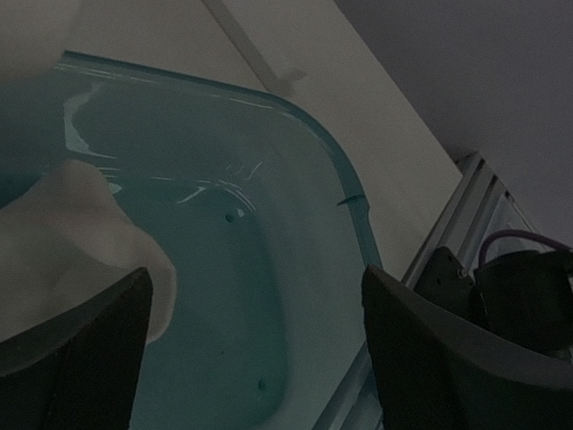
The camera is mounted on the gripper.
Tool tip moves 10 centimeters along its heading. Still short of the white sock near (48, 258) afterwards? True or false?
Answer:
false
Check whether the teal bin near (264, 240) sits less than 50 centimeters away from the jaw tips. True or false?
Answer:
true
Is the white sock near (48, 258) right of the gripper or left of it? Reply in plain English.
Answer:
Left!
